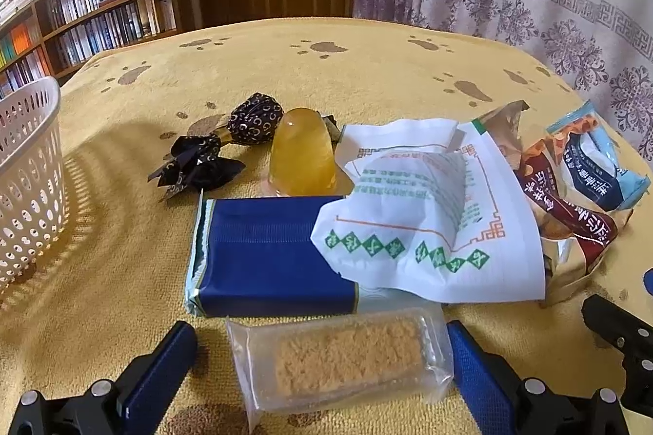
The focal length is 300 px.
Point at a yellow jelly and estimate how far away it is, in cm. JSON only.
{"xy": [301, 168], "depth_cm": 13.9}
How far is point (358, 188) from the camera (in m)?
0.094
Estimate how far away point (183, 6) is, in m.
0.993
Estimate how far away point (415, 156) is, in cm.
9.8
